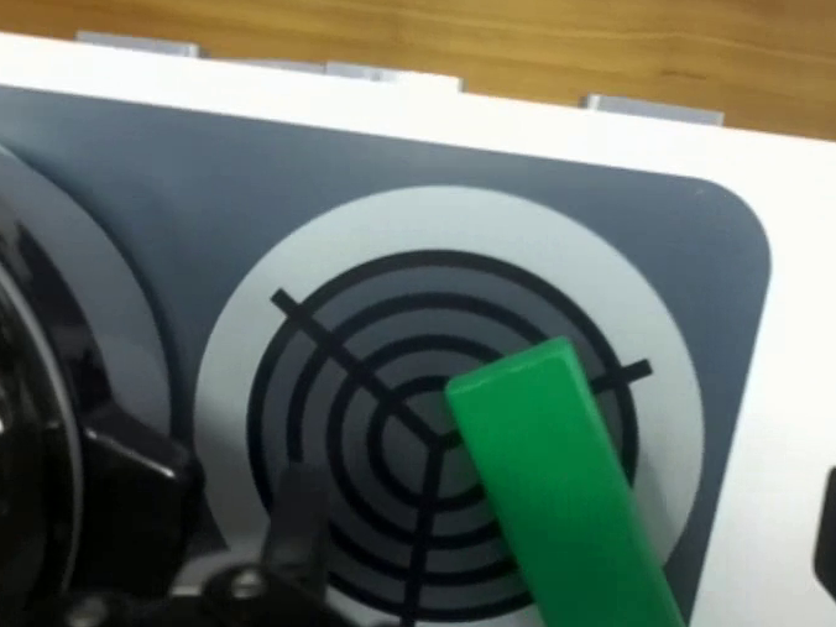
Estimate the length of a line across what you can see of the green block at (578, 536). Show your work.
Real size: about 2.8 cm
Edge pixels: (517, 562), (636, 513)
Size in pixels = sqrt((636 - 517)^2 + (562 - 513)^2) = 129 px
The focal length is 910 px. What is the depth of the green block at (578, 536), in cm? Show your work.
Distance from the camera = focal length * real size / size in pixels = 910 * 2.8 / 129 = 19.8 cm
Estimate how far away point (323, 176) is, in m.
0.20
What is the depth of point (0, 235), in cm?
16.1
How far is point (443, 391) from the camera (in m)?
0.21
